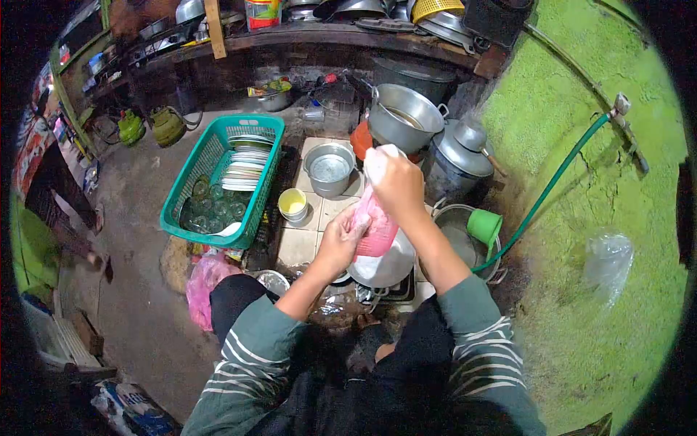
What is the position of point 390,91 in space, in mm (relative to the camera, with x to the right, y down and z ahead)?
(155, -514, 838)

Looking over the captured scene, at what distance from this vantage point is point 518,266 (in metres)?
0.683

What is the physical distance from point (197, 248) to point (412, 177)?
3.147 ft

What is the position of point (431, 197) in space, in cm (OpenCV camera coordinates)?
(37.7, -7.3, 104.3)

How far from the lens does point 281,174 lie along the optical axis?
101.8cm

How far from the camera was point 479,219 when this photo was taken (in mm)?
811

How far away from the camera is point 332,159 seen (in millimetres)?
1037

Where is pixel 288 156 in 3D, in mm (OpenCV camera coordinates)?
(-336, -292, 1107)

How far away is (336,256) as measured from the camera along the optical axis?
12.99 inches

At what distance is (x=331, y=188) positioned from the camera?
106.9 cm

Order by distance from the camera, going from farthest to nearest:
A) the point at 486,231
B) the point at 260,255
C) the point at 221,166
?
the point at 221,166 → the point at 260,255 → the point at 486,231

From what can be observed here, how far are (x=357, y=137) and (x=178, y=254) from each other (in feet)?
3.312

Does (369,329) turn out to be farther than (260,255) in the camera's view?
No

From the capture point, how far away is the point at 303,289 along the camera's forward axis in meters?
0.318

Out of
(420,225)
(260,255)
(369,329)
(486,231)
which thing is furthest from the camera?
(260,255)

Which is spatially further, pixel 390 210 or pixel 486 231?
pixel 486 231

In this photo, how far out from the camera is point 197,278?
0.695 metres

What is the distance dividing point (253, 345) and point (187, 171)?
83.5 cm

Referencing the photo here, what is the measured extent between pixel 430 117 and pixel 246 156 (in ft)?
2.626

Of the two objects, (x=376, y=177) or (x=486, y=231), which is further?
(x=486, y=231)

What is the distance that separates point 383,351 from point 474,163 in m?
0.796

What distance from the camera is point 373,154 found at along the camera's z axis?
345 millimetres

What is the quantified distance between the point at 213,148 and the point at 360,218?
37.07 inches
